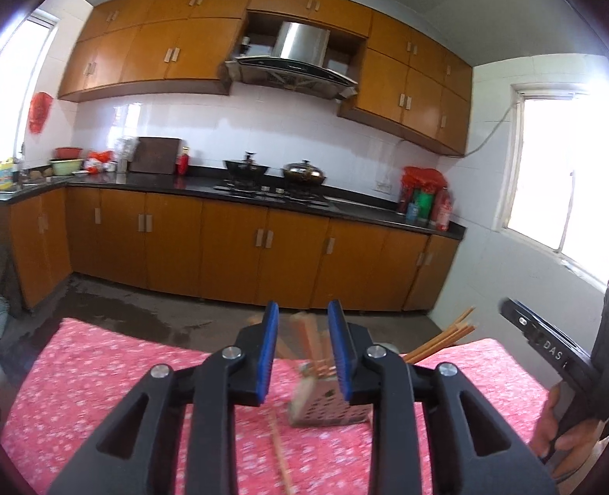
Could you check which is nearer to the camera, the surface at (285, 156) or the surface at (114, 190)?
The surface at (114, 190)
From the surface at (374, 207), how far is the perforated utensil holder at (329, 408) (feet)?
About 6.3 feet
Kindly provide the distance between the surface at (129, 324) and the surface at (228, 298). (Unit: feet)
About 2.3 feet
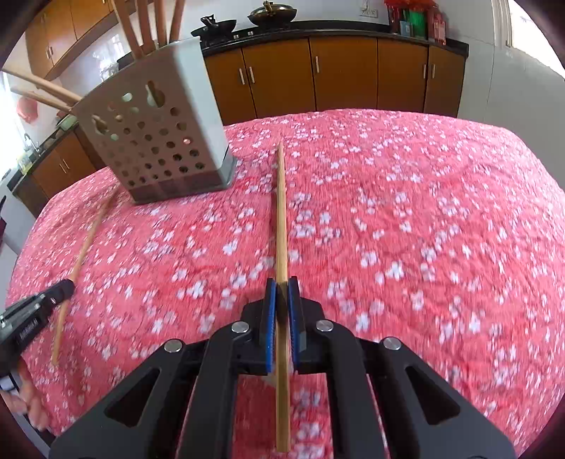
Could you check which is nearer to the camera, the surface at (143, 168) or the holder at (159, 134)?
The holder at (159, 134)
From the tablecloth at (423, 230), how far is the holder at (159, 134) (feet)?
About 0.8 feet
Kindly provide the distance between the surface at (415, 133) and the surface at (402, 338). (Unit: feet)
About 0.9 feet
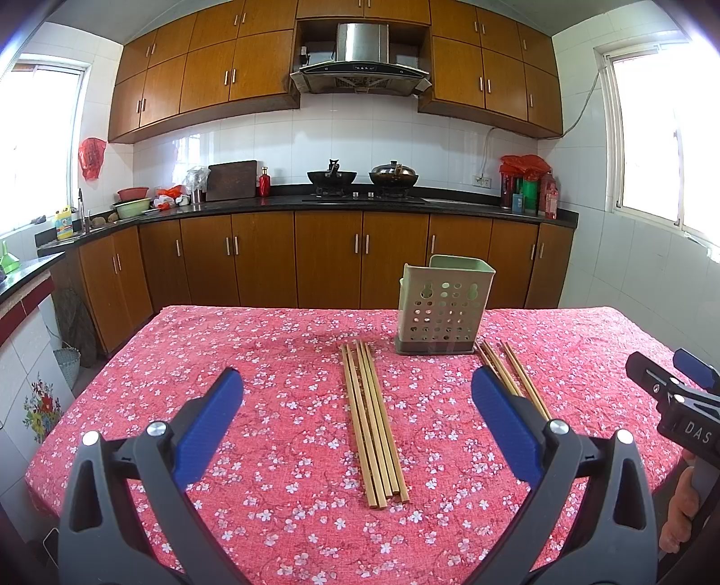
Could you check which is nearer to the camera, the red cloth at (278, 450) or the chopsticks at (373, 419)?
The red cloth
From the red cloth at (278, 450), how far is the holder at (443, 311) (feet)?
About 1.0 feet
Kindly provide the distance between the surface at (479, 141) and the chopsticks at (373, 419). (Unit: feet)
About 7.5 feet
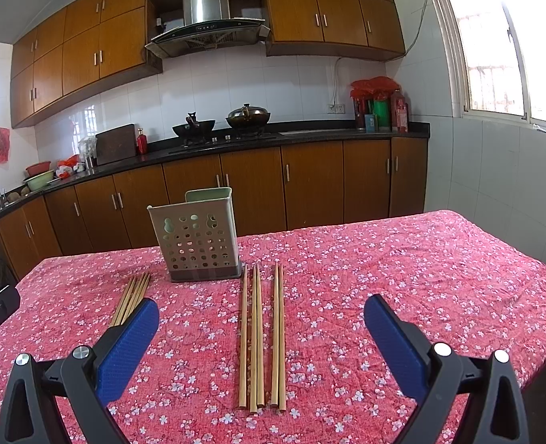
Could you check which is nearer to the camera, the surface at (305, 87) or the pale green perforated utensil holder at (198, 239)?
The pale green perforated utensil holder at (198, 239)
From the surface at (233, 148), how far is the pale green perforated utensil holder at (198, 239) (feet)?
About 4.0 feet
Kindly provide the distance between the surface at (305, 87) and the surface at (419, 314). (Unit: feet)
About 6.8 feet
